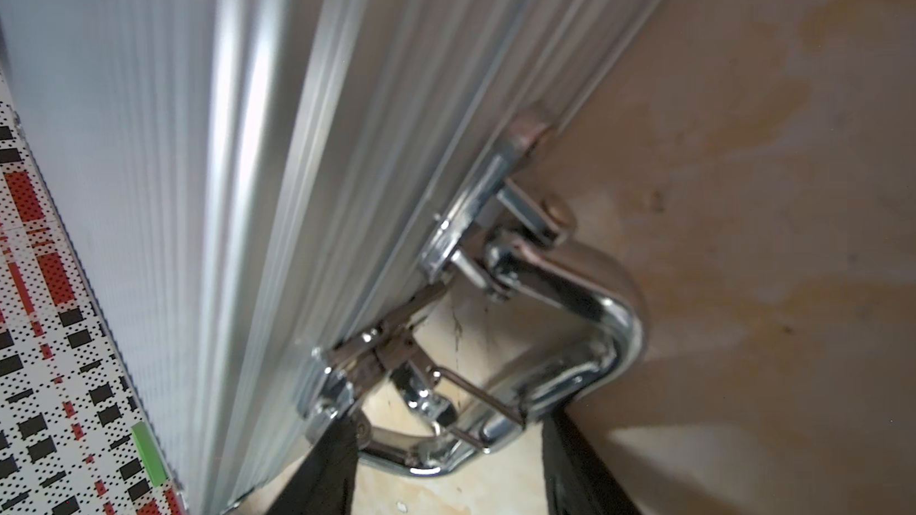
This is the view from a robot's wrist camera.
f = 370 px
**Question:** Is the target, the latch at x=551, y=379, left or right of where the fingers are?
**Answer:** Right, that's it.

